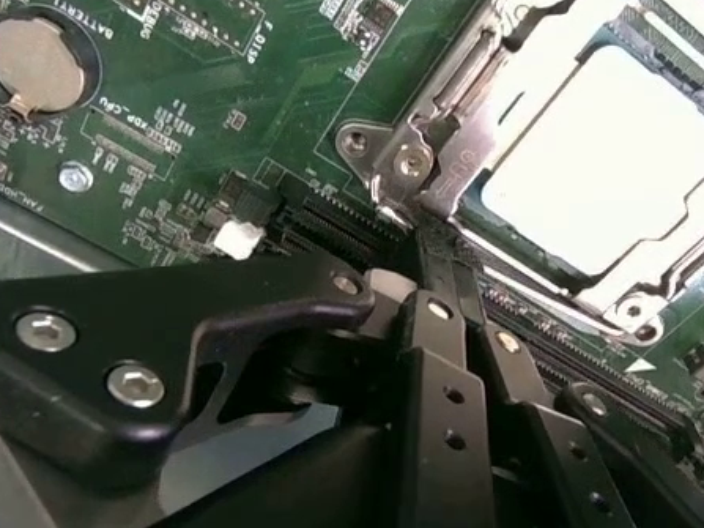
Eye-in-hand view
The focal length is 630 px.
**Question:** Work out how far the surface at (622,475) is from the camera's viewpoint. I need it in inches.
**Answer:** 3.9 in

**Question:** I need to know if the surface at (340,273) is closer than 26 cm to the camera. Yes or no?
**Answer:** Yes

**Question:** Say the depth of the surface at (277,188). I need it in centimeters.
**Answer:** 15.1 cm

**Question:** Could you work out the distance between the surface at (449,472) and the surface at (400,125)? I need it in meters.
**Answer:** 0.085 m

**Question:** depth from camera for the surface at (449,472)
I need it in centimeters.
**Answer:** 7.4 cm

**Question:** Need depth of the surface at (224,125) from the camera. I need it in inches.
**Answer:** 5.8 in

